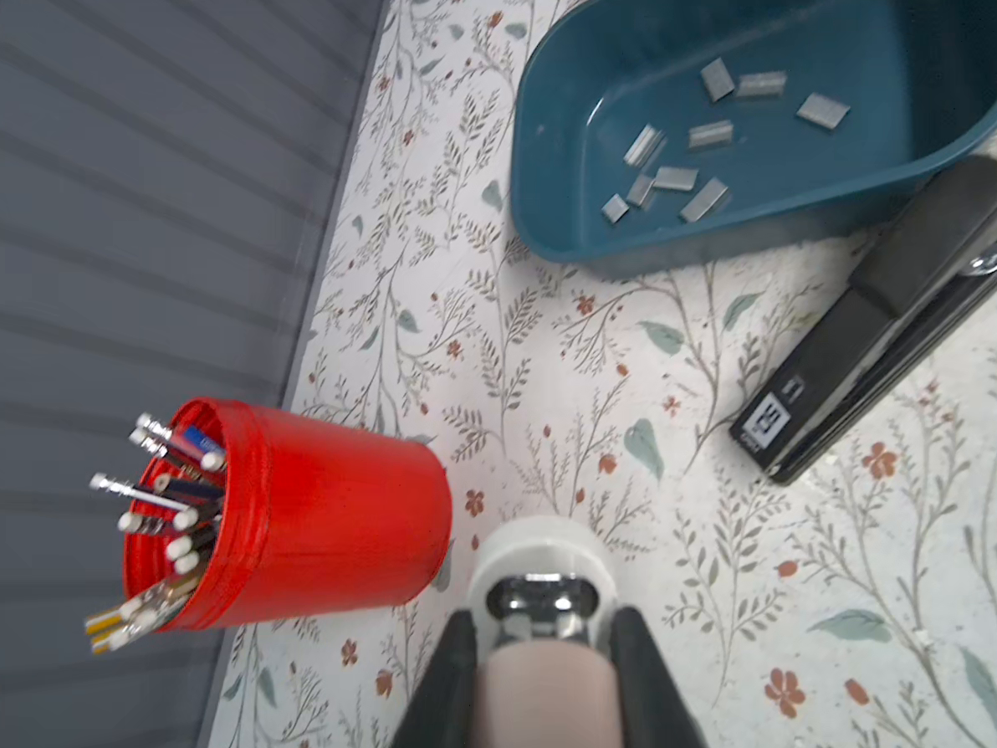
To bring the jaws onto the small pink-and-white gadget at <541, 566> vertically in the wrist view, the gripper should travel 0.01 m up.
